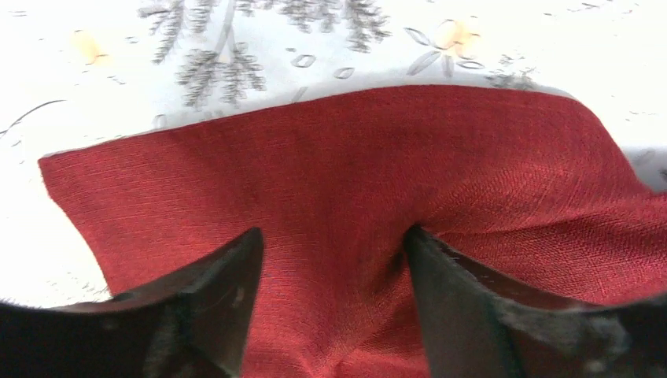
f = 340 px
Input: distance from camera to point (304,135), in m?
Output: 0.135
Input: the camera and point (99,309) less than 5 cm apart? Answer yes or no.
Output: No.
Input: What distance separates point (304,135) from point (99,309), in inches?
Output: 3.6
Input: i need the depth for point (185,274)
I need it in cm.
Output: 9.3
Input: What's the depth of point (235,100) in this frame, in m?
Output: 0.133
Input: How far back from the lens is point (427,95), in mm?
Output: 120
